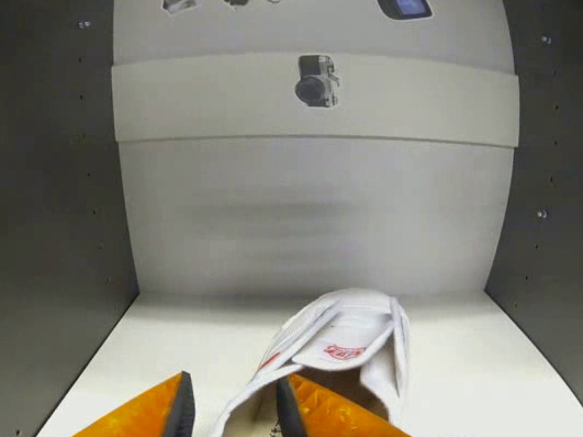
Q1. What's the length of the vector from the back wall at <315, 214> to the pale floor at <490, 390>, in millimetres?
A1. 203 millimetres

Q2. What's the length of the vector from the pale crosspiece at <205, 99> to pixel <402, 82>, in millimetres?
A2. 153 millimetres

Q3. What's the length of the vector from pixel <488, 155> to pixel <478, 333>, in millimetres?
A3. 166 millimetres

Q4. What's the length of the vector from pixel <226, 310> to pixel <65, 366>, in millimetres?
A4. 142 millimetres

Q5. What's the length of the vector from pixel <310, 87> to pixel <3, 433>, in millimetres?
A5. 325 millimetres

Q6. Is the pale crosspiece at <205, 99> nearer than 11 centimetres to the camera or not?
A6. No

